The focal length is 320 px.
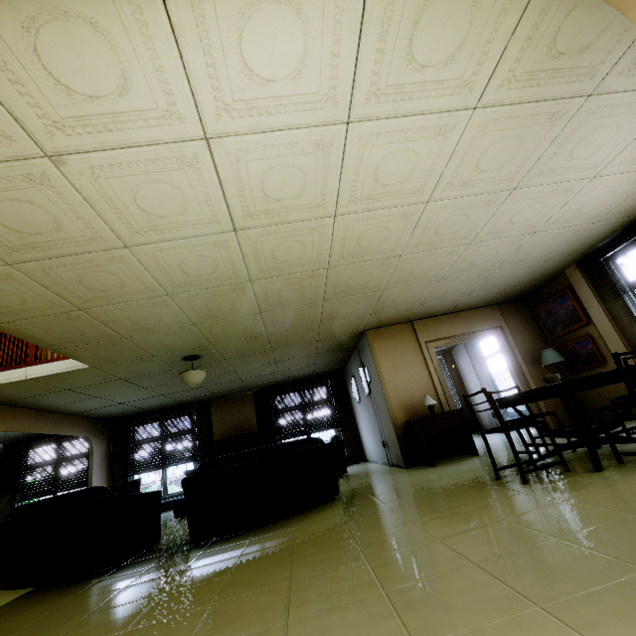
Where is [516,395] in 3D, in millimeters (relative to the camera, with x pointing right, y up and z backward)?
(2092, -813, -3355)

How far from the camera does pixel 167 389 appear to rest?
7777 millimetres

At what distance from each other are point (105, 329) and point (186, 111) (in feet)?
11.3

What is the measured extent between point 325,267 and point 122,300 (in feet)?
8.11

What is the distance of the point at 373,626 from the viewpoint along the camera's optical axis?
135 cm

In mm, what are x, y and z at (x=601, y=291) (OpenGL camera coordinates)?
(5019, 466, -5625)

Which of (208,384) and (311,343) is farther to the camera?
(208,384)

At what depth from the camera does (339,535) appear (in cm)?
278

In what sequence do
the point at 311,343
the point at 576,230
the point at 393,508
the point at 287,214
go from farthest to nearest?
the point at 311,343 > the point at 576,230 > the point at 393,508 > the point at 287,214

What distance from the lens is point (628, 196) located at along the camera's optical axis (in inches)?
163

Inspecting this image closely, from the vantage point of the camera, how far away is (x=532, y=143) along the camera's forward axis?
2.88 m

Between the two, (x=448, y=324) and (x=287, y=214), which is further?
(x=448, y=324)

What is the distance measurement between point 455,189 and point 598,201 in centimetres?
236

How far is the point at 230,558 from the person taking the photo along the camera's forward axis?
2.85 m

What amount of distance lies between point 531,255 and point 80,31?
5.92 m

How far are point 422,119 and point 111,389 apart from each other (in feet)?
24.4

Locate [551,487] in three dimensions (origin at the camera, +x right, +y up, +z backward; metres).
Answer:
(1.97, -1.43, -2.69)

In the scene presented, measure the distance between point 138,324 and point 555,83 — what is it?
5052 millimetres

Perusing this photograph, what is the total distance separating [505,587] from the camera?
1400 millimetres

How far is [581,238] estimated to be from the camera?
500 centimetres

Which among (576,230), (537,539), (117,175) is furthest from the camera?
(576,230)

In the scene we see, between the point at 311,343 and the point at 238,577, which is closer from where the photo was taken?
the point at 238,577

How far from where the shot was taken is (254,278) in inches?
156
